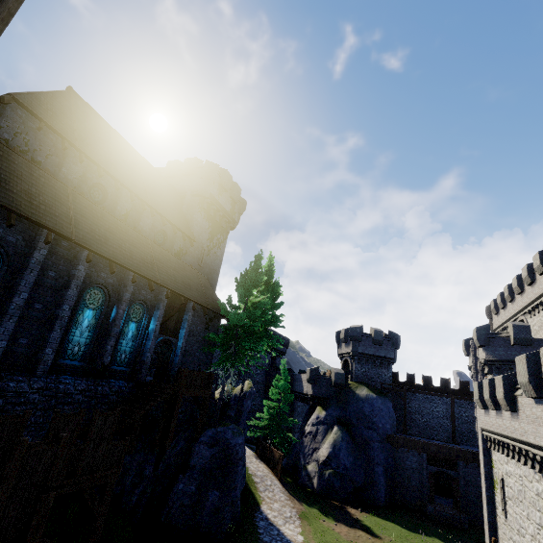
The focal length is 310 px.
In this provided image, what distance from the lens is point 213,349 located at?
23.5 m

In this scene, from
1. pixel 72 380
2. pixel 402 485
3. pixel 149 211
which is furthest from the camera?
pixel 402 485

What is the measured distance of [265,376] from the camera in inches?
2059

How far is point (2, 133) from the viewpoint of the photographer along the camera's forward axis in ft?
47.7

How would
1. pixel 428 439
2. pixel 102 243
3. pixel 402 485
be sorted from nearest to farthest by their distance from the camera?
pixel 102 243 < pixel 402 485 < pixel 428 439

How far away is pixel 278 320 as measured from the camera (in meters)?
30.1

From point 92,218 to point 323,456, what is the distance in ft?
98.4

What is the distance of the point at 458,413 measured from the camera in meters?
36.3

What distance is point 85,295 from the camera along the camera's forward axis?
50.7 feet

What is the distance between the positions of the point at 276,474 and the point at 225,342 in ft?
49.3

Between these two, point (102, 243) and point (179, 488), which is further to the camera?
point (179, 488)

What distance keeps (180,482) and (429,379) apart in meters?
33.4

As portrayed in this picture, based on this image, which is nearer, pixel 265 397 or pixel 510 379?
pixel 510 379

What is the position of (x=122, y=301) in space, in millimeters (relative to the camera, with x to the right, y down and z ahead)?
(-8198, 1638, 16934)

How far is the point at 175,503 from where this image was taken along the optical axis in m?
17.7

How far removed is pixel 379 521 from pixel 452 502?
10849 millimetres

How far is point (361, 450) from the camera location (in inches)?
1234

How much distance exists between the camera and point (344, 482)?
95.0ft

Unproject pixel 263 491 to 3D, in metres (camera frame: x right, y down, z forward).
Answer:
(-0.64, 18.07, 25.45)

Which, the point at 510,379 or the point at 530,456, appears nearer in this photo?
the point at 530,456

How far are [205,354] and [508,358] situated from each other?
90.6 ft

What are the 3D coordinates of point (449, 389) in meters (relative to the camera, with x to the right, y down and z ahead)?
(22.02, 14.65, 38.26)

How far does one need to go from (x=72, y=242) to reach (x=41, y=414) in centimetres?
746
